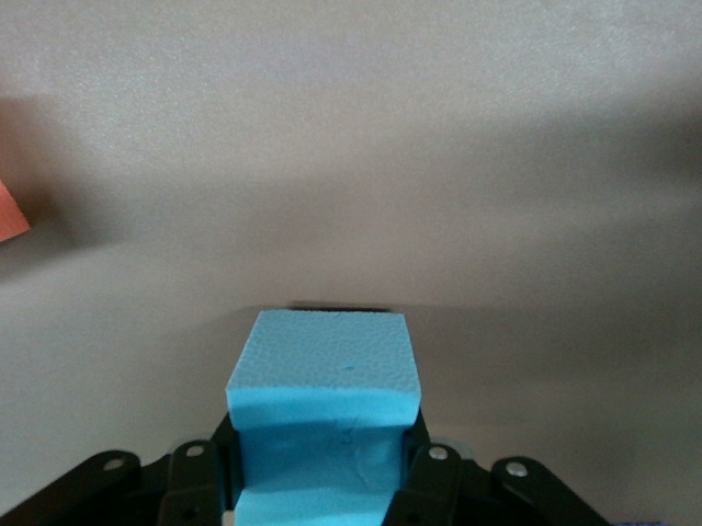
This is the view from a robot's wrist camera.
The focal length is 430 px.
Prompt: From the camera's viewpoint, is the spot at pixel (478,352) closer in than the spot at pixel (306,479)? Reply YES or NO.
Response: NO

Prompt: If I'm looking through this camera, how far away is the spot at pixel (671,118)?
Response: The spot at pixel (671,118) sits 0.160 meters from the camera.

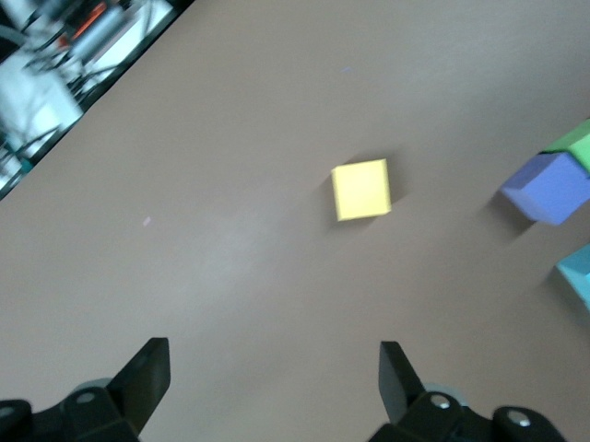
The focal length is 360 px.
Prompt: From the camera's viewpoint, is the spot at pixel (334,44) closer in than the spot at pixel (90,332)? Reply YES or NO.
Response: YES

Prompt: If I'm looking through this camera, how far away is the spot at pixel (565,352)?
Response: The spot at pixel (565,352) sits 0.475 meters from the camera.

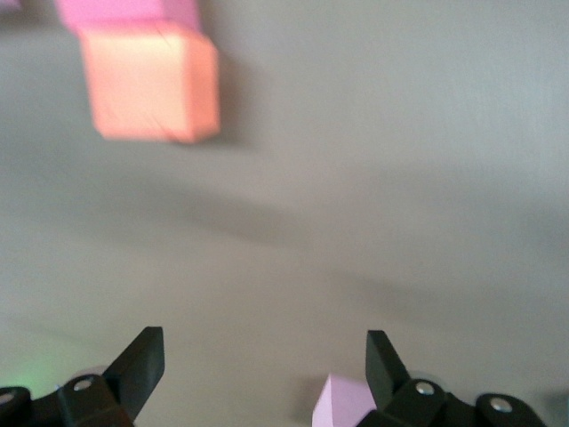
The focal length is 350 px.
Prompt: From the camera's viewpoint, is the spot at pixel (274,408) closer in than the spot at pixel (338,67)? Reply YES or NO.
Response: NO

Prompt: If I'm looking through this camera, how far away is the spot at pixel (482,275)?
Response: The spot at pixel (482,275) sits 0.285 meters from the camera.

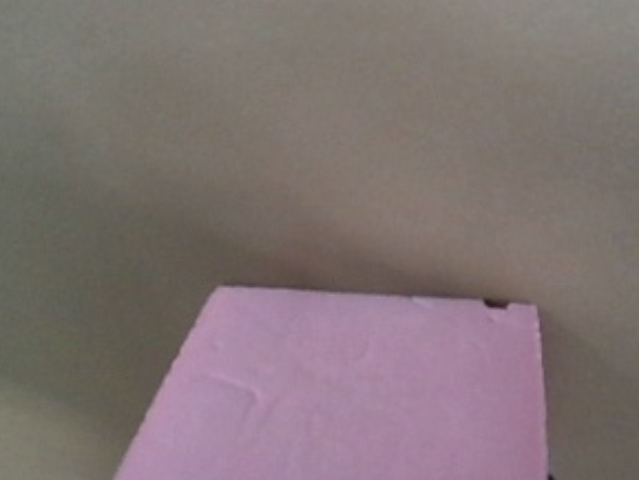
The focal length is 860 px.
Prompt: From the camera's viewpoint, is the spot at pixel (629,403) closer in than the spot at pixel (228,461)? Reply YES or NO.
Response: NO

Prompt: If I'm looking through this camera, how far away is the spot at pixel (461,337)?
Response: The spot at pixel (461,337) sits 0.151 meters from the camera.

